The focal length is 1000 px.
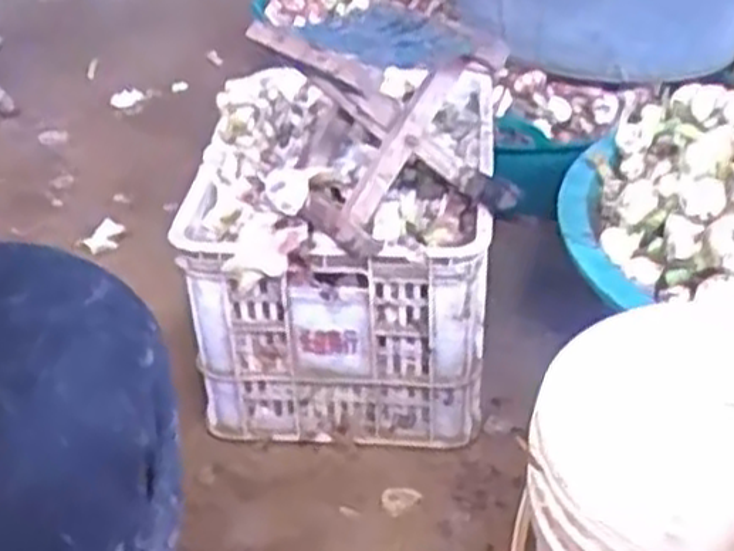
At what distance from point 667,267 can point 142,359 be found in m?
0.889

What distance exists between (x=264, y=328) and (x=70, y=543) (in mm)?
866

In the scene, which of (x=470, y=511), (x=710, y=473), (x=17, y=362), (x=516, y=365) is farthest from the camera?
(x=516, y=365)

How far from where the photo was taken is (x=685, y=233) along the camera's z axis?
1.194 m

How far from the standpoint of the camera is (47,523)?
35.8 centimetres

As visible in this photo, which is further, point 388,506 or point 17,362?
point 388,506

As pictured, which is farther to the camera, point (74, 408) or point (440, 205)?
point (440, 205)

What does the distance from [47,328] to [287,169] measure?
0.945 m

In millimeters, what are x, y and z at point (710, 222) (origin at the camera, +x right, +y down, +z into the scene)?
(400, -62, 1150)

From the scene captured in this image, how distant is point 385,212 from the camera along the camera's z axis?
133.7cm

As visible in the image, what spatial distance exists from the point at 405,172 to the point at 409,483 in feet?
1.339

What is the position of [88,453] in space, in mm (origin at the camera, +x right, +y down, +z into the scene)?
(-103, 66, 373)

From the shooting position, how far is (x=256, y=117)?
1.502m

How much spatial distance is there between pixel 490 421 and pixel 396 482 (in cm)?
15.8

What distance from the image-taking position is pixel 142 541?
0.392 metres

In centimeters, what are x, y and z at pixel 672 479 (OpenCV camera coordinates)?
(29.1, 19.4, 94.3)

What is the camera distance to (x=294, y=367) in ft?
4.112

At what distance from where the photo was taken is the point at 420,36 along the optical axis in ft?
3.938

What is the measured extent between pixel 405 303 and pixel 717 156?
0.454 metres

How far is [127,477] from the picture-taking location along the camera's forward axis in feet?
1.256

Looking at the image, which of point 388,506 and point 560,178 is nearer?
point 388,506

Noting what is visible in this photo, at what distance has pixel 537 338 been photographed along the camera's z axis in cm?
148.7

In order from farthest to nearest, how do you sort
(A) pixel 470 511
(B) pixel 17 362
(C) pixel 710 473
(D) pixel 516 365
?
(D) pixel 516 365 → (A) pixel 470 511 → (C) pixel 710 473 → (B) pixel 17 362
